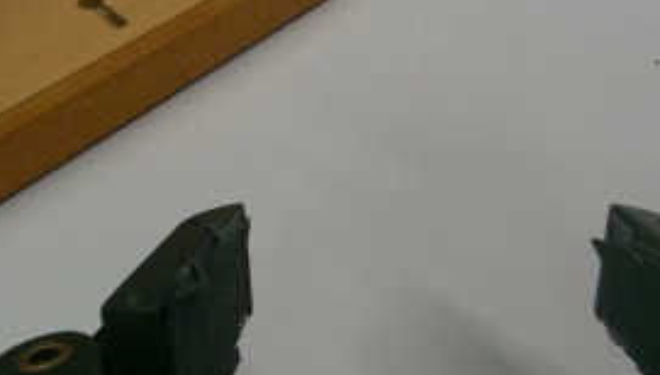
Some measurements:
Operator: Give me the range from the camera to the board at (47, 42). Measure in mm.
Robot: 189 mm
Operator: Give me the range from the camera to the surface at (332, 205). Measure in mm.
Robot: 160 mm
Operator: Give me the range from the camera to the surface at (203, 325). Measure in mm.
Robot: 76 mm
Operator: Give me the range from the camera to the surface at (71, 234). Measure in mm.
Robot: 165 mm
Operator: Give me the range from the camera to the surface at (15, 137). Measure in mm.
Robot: 167 mm
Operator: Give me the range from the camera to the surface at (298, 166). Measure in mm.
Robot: 171 mm
